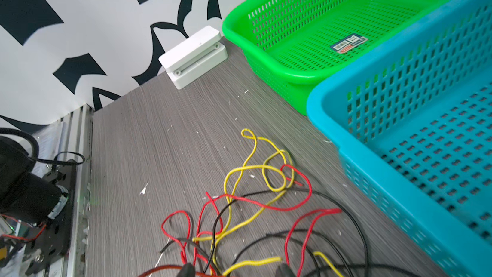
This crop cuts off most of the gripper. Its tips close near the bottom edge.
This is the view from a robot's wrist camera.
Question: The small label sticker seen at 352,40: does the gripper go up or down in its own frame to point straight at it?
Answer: up

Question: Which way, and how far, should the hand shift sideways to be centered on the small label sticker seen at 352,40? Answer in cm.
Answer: right 20.0 centimetres

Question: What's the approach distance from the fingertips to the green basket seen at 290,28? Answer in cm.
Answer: about 40.7 centimetres

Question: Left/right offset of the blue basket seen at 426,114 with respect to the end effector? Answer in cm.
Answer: right 22.5 centimetres

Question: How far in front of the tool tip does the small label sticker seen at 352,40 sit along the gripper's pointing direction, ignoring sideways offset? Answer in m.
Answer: about 0.347 metres

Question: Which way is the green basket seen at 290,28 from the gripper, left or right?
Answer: right

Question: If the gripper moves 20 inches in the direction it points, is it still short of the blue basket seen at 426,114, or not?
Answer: nope

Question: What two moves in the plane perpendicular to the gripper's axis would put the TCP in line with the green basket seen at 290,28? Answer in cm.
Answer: right 10.0 centimetres and up 12.3 centimetres

